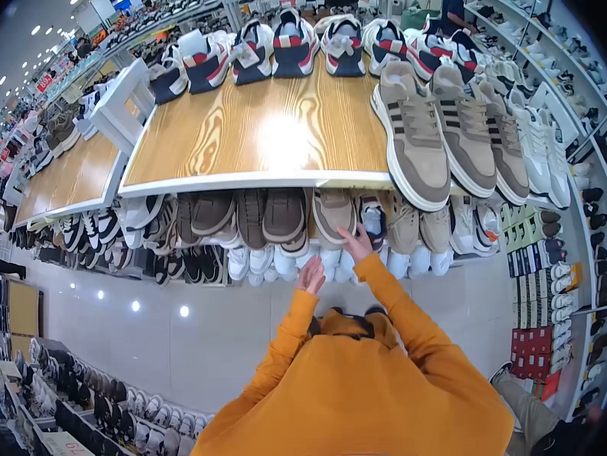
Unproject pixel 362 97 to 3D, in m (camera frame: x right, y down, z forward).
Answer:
(0.125, -0.269, 0.417)

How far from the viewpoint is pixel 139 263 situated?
37.97 inches

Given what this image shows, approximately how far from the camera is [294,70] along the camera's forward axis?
0.430 meters

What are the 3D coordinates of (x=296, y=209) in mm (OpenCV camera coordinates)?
(-16, -45, 581)

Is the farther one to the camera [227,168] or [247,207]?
[247,207]

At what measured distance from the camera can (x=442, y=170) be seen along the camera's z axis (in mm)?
295

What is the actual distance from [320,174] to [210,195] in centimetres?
36.5

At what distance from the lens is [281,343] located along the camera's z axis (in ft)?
1.418

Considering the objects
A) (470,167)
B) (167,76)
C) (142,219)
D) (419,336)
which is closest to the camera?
(470,167)

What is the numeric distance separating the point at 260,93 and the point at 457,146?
0.408 m

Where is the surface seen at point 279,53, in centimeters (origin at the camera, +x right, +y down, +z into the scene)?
(-4.8, -38.9, 41.0)

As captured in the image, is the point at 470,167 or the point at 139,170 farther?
the point at 139,170

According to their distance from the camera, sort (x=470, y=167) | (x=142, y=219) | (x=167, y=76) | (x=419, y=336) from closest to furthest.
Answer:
(x=470, y=167) < (x=419, y=336) < (x=167, y=76) < (x=142, y=219)

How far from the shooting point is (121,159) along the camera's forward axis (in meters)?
0.440

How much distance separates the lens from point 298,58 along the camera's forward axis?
16.44 inches

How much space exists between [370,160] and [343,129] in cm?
8.0

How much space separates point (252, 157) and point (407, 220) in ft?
1.577

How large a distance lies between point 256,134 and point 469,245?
0.697 metres

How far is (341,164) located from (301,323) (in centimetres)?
32.3

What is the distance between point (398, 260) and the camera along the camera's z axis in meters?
0.974

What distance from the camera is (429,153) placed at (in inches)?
11.47

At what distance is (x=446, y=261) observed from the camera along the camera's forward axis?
3.084ft
